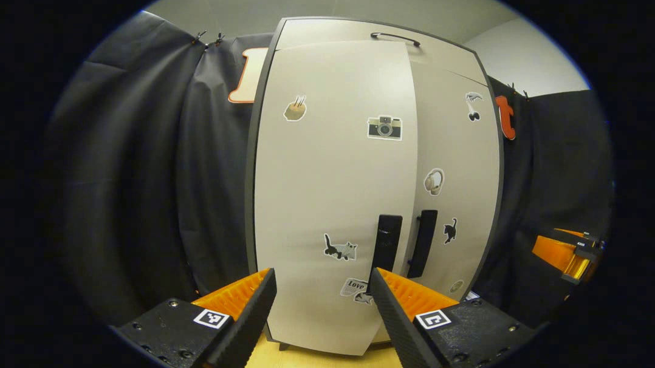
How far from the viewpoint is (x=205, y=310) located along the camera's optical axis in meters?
0.061

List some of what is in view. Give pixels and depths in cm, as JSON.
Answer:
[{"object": "cabinet", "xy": [325, 74], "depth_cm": 28.5}]

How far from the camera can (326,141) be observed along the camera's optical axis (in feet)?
0.939

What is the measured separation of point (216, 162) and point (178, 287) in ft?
1.893

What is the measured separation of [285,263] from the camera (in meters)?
0.300

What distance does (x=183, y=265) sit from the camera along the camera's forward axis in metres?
0.540

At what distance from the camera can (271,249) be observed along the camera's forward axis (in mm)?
301

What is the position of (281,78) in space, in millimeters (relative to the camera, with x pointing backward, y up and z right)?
(-292, 214, -82)

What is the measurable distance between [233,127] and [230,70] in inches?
12.01

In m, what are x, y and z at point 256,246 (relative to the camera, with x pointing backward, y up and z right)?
(-0.303, -0.123, -0.122)

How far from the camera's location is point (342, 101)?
11.09 inches

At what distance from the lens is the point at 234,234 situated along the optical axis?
63.7cm

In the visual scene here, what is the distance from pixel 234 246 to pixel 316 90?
66.0 cm

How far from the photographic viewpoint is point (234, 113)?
61.3cm

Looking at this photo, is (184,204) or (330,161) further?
(184,204)

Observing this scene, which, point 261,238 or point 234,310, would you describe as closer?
point 234,310

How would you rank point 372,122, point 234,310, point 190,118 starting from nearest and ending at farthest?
point 234,310, point 372,122, point 190,118

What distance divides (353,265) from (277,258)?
0.127 meters
